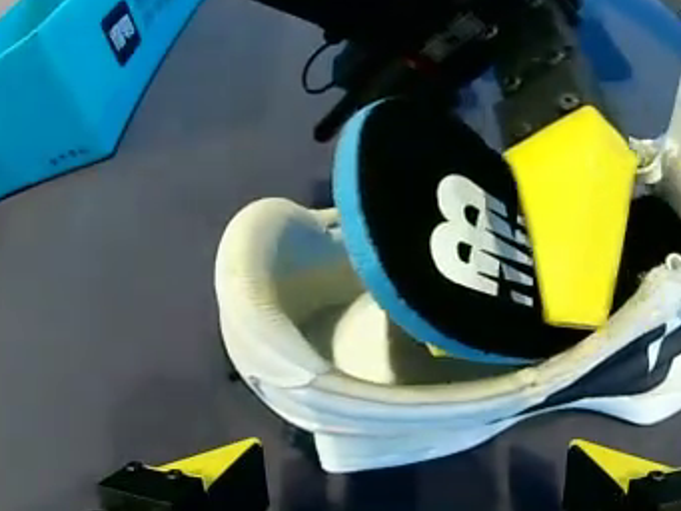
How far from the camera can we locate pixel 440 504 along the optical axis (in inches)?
6.29

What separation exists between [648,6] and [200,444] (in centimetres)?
66.7

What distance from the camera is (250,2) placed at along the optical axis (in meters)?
0.460

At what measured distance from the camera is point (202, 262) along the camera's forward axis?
251 millimetres

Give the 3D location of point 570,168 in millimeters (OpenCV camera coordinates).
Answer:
(44, -18, 72)

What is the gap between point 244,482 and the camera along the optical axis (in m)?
0.095

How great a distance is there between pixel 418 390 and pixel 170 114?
337mm

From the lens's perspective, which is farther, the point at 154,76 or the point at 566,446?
the point at 154,76

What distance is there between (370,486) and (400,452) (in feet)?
0.091

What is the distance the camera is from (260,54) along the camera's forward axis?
1.226 feet

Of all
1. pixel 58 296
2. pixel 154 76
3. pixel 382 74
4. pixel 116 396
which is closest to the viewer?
pixel 382 74

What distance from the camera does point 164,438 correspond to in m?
0.196

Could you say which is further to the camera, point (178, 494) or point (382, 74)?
point (382, 74)

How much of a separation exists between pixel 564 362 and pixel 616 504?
0.039m

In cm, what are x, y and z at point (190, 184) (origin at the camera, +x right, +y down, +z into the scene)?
(-10.9, -5.1, 28.9)

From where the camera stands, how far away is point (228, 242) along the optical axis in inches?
3.92

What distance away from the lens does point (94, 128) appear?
30.5cm

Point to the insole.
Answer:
(442, 248)
